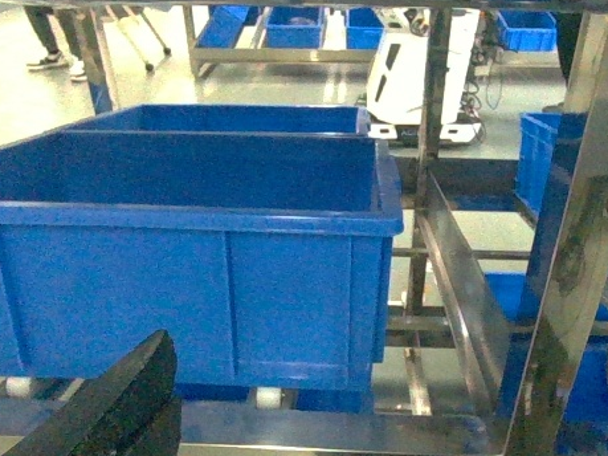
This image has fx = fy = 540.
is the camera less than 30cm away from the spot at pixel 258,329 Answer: no
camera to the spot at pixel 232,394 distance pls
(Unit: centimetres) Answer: 52.3cm
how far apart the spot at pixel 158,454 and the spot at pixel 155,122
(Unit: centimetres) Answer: 105.3cm
